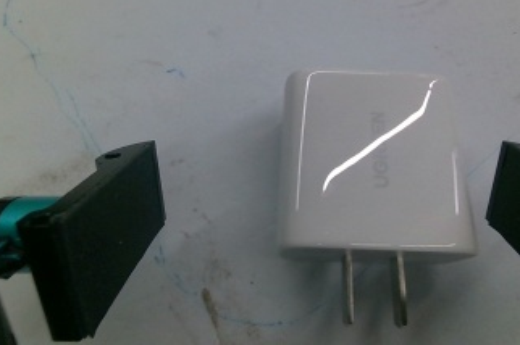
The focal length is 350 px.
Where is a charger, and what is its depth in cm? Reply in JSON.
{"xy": [375, 168], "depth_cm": 8.3}
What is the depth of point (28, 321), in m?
0.081
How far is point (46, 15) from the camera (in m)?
0.133
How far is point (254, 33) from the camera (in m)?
0.133
